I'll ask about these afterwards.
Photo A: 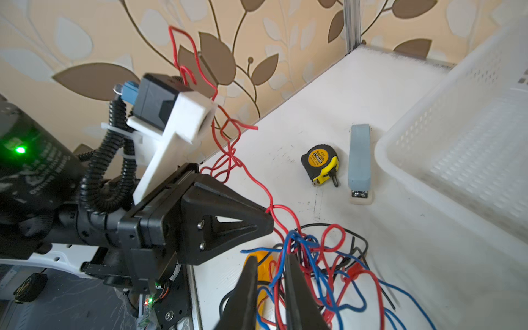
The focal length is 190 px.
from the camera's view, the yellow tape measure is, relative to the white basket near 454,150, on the left.
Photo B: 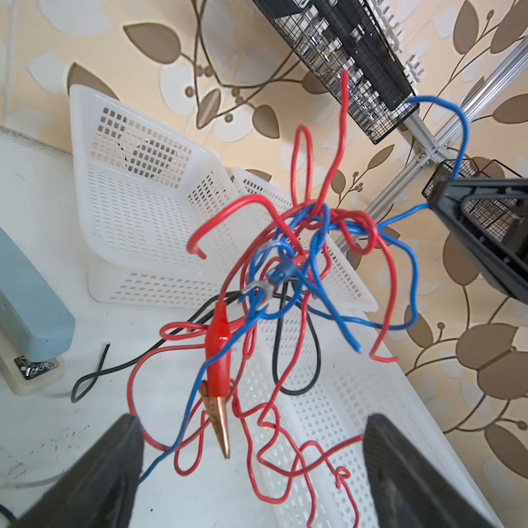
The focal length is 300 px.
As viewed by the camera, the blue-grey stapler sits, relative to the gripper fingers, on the left.
